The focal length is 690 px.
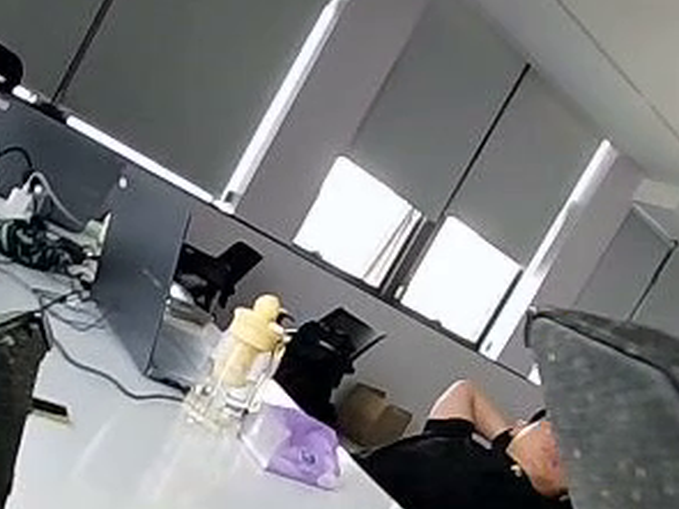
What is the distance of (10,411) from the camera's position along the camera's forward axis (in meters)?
0.08

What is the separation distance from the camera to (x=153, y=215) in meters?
0.99

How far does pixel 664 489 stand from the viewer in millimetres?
69

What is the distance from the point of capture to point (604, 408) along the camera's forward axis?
8.0 cm

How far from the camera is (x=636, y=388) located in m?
0.07

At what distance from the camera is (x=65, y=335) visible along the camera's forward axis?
0.91m

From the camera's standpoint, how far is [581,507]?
86 millimetres

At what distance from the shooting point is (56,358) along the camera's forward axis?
81.2 centimetres
